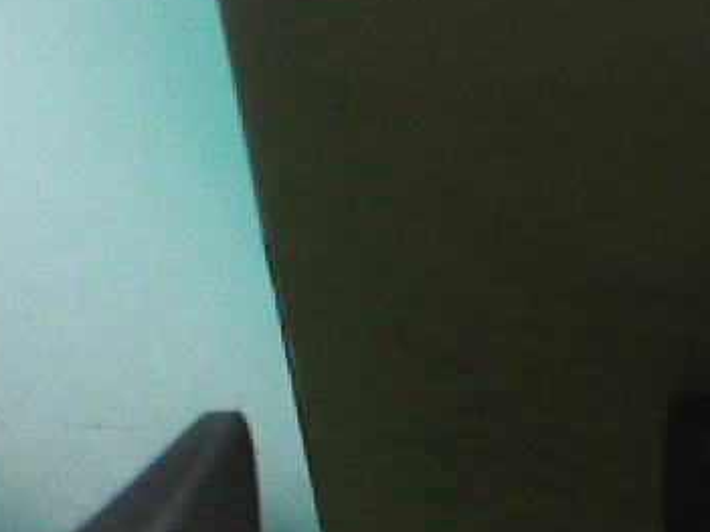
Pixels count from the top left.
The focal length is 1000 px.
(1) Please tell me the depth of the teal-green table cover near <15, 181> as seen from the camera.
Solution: 530 mm
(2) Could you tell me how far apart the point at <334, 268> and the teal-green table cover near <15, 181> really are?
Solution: 430 mm
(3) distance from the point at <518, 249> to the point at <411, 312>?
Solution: 20 mm
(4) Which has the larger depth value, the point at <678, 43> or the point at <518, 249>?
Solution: the point at <518, 249>
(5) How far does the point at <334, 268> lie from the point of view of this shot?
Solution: 138 mm
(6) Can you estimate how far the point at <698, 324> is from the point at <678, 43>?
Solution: 33 mm
